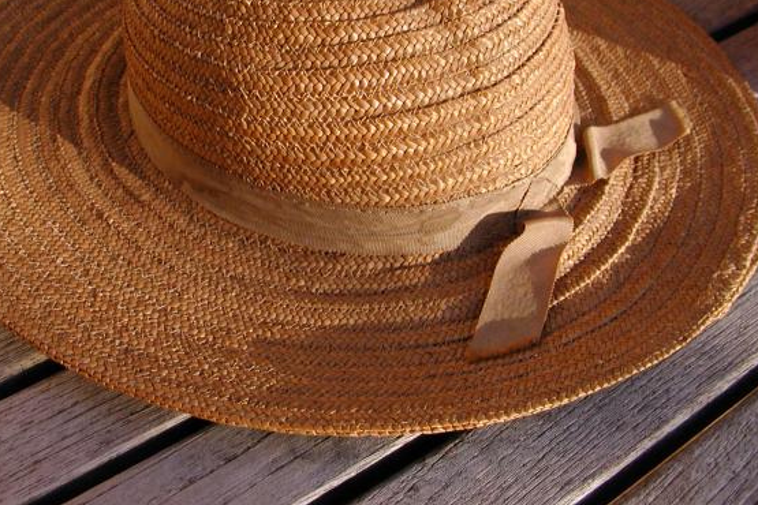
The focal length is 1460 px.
**quick q: the hat crown under 30cm from the cam? Write 1 for yes and 0 for no.**
0

**How much distance separates the camera from the spot at column 447, row 0?**
It's 57.5cm away.

**The spot at column 413, row 135 — depth?**
57.3cm or so.

**Estimate, in the real 3D scene, the distance from the spot at column 413, row 135 to the hat crown at column 350, row 37.**
It comes to 4.6cm.

**I'd like the distance from the camera to the spot at column 439, row 249.**
60.7cm from the camera.

**Depth reading at the spot at column 653, row 143?**
Close to 65.8cm.

